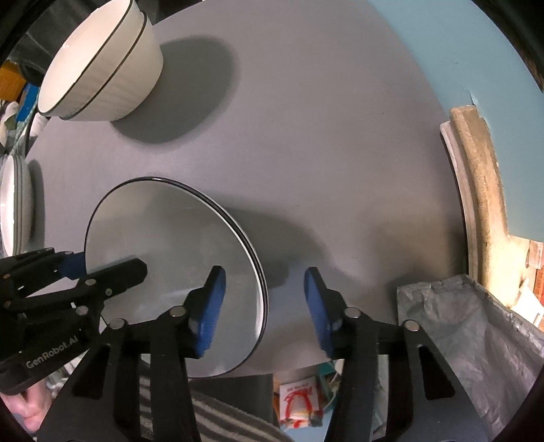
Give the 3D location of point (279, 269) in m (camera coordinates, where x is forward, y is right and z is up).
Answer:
(0.145, 0.011, -0.034)

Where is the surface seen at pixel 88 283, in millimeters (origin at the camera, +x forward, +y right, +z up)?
(85, -101, -35)

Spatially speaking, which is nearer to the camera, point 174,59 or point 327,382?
point 174,59

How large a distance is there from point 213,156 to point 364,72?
14.0 centimetres

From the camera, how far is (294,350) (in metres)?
0.15

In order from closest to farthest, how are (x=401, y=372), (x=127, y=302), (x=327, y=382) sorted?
(x=401, y=372) < (x=127, y=302) < (x=327, y=382)

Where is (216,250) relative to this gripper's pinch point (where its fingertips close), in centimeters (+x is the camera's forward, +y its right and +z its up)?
(1.2, -3.4, 1.6)

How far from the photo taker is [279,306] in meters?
0.15

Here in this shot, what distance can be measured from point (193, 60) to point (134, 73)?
58mm

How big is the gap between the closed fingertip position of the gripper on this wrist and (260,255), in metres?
0.02

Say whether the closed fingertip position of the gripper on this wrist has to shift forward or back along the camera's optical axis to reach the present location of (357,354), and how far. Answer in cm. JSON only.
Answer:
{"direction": "back", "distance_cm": 7.5}

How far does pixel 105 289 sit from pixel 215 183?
0.343 ft

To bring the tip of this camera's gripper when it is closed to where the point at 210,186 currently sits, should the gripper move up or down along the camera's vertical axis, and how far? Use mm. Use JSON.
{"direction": "up", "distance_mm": 61}

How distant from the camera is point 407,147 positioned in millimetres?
127

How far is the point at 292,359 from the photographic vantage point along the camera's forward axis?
0.489 feet

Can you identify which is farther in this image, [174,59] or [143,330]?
[174,59]

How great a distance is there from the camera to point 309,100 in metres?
0.13

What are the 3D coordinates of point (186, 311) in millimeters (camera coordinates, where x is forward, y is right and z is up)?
(78, -32, -37)

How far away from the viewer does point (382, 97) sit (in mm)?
125

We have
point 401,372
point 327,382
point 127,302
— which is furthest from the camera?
point 327,382

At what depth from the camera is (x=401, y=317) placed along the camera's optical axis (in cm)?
13.8

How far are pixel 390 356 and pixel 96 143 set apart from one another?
0.908 feet

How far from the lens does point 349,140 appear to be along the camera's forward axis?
132 mm

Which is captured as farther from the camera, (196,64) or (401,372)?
(196,64)

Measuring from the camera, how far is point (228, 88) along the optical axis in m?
0.14

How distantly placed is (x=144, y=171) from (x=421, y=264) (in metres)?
0.24

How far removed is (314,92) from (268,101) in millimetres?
35
